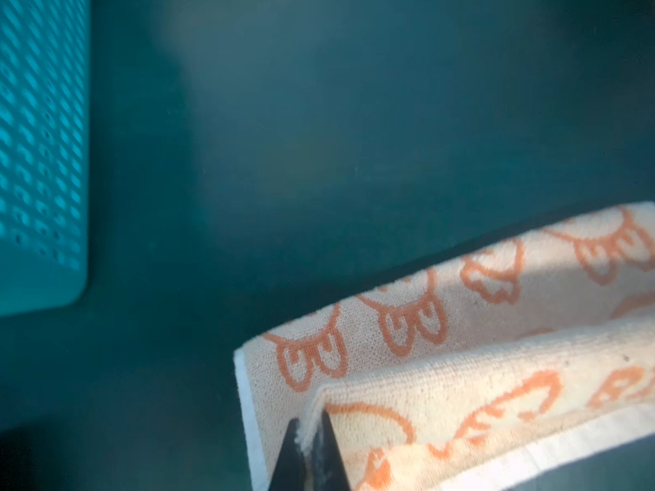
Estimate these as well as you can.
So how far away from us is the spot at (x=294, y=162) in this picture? 19.8 cm.
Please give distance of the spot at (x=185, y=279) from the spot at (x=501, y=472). 20.7 cm.
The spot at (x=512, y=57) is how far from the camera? 22.8 cm.
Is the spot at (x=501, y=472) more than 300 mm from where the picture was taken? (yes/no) No.
